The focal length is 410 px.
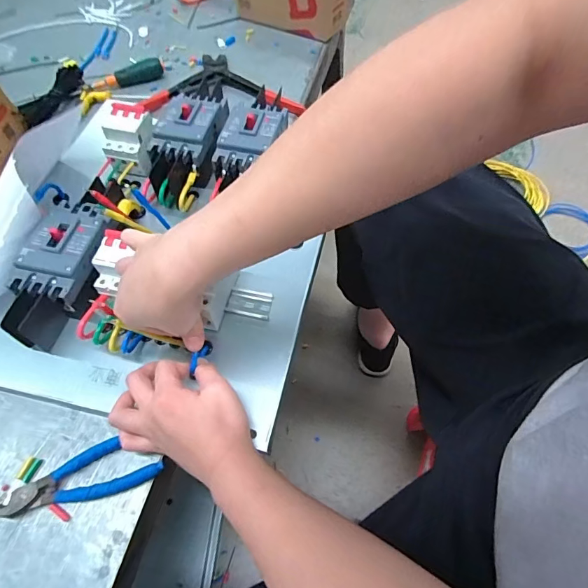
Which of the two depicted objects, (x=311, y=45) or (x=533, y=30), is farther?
(x=311, y=45)

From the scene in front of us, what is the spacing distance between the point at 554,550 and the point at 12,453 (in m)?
0.50

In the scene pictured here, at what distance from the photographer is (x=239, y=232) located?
11.36 inches

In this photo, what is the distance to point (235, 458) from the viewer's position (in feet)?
1.13

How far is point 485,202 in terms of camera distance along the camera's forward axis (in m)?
0.43

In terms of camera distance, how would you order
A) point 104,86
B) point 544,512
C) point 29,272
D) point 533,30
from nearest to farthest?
point 533,30
point 544,512
point 29,272
point 104,86

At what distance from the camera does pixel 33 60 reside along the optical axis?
0.89m

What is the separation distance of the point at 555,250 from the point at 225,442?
38.8 cm

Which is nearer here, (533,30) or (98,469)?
(533,30)

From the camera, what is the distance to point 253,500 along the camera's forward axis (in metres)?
0.30

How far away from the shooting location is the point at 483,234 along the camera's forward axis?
0.43 meters

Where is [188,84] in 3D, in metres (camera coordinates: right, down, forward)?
(-0.187, -0.372, 0.756)

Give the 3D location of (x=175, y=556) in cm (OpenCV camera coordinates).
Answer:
(-20.8, 46.4, 70.1)

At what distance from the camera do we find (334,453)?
32.10 inches

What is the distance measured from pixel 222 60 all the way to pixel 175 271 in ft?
2.26

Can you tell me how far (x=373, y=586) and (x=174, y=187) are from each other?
1.720 feet

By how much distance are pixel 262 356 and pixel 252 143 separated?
0.29 m

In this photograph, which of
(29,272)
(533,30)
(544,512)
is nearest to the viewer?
(533,30)

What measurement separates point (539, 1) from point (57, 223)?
0.50m

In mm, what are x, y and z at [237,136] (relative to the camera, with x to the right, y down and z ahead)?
(-76, -211, 569)

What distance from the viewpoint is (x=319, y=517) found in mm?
289

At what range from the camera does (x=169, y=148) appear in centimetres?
58.2
